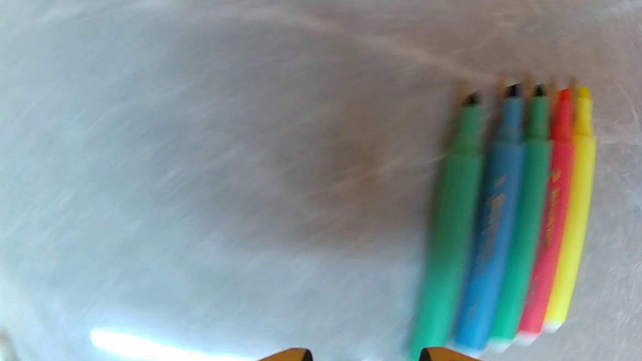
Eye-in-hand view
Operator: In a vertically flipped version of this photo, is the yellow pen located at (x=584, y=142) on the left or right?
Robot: Right.
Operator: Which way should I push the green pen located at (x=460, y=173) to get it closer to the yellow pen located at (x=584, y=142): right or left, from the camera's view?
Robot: Right.
